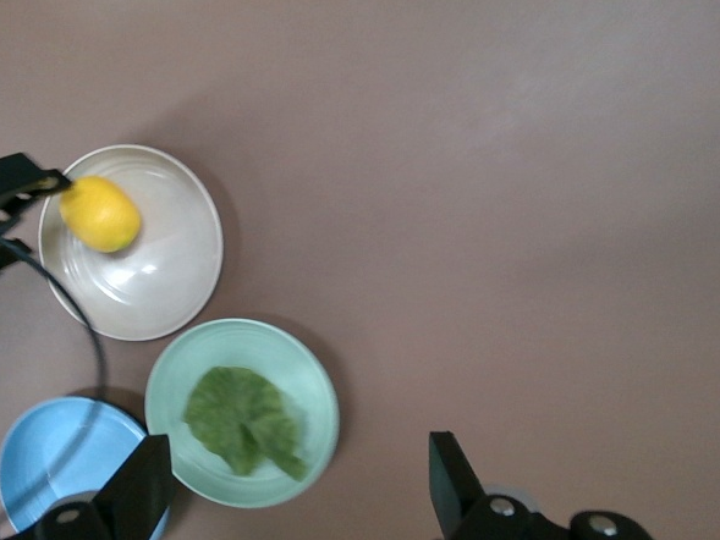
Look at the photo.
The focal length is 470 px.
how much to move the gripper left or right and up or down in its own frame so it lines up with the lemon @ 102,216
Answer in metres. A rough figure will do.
left 0.20 m, then up 0.08 m

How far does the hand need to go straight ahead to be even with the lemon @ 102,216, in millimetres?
278 mm

